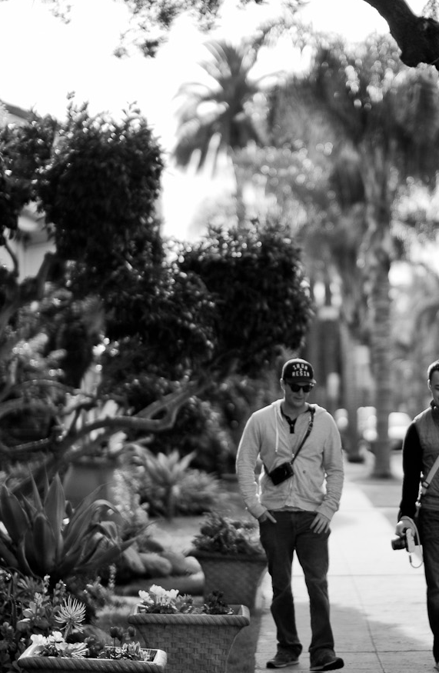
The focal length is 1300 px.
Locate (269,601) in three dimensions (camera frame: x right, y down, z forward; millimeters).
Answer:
(464, 2439, 12110)

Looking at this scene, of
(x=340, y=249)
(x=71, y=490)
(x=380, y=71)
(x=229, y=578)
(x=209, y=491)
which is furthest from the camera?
(x=340, y=249)

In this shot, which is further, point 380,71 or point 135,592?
point 380,71

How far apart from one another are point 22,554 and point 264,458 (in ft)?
6.95

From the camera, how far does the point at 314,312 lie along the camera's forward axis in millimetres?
14176

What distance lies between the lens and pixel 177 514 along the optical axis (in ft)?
70.9

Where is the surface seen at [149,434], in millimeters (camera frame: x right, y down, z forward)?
(-1241, 1733, 23300)

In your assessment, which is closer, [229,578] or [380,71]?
[229,578]

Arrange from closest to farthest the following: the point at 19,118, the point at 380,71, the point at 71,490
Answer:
the point at 19,118, the point at 71,490, the point at 380,71

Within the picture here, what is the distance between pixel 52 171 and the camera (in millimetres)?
11197

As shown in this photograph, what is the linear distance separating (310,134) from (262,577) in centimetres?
2111

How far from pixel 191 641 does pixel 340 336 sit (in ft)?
153

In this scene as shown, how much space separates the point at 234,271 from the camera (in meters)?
13.3

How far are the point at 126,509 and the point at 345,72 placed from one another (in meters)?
15.5

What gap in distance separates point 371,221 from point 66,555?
2467cm

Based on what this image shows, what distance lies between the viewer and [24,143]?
11.8 meters

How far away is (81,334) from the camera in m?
17.8

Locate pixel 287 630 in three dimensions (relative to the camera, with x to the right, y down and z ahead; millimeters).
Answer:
(447, 1905, 8522)

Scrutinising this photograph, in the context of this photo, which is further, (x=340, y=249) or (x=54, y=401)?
(x=340, y=249)

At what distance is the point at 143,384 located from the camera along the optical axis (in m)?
16.9

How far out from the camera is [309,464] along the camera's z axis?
8.26 meters

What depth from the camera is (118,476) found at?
20171 millimetres

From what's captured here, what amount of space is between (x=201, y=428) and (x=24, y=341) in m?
8.95
